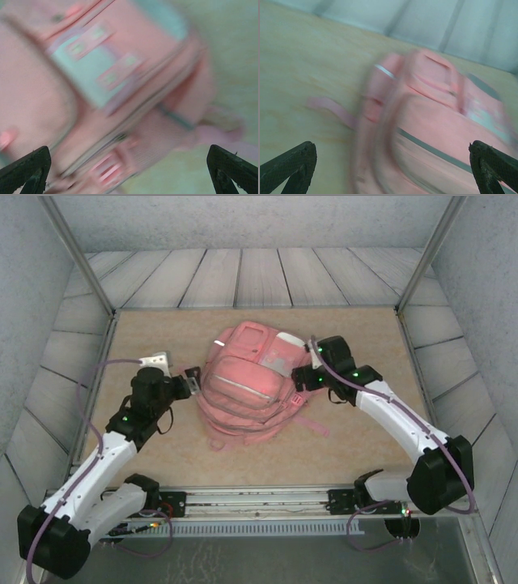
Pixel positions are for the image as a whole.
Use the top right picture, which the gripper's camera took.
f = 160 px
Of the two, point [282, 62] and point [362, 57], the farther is point [362, 57].
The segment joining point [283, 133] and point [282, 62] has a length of 15.9 cm.
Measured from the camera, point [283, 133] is 26.4 cm away.
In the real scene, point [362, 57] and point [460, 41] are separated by 46.5 cm, point to point.
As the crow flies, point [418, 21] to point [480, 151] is 63.8 cm.
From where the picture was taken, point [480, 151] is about 7.8 cm away.
